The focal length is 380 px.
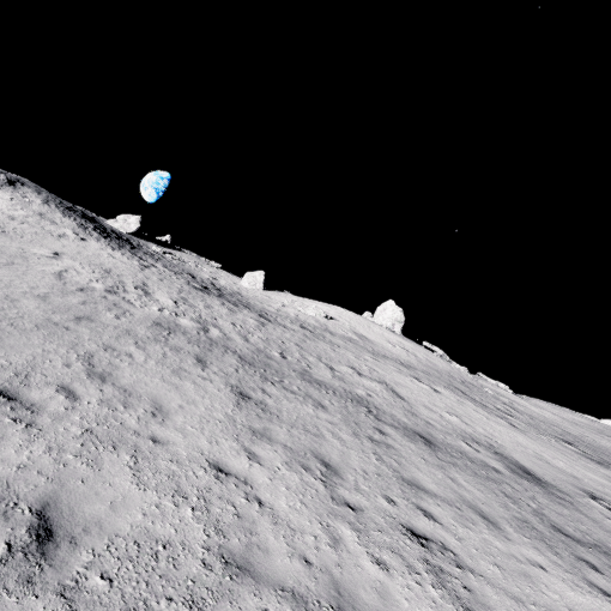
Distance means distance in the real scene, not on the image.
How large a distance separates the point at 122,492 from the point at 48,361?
4.74m

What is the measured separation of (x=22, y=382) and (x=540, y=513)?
43.8 feet

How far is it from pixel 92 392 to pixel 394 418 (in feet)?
34.4

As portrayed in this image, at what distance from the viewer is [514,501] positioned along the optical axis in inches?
422

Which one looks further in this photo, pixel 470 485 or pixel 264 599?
pixel 470 485

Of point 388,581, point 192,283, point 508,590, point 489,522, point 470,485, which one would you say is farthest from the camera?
point 192,283

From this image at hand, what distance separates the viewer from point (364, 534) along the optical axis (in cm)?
675

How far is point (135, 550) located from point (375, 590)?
11.6 ft

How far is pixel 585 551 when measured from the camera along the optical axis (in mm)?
9170

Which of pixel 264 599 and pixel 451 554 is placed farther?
pixel 451 554

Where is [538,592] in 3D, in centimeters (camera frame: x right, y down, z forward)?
(436, 540, 691)

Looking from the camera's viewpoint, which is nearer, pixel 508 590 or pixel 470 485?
pixel 508 590

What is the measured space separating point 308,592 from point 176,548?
6.24 feet

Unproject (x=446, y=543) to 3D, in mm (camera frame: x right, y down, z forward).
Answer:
(2818, 4798, 7430)

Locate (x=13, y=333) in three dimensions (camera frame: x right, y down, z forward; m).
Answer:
(-7.26, 0.74, 9.35)

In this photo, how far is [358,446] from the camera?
35.0 feet

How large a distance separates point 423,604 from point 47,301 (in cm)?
1345

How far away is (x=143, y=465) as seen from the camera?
6.32m

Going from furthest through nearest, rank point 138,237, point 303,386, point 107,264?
point 138,237 → point 107,264 → point 303,386

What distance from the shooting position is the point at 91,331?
11599 mm

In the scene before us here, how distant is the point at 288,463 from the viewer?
8274 mm

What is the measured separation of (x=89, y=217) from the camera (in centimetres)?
3743

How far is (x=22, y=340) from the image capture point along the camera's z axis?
9.14 m
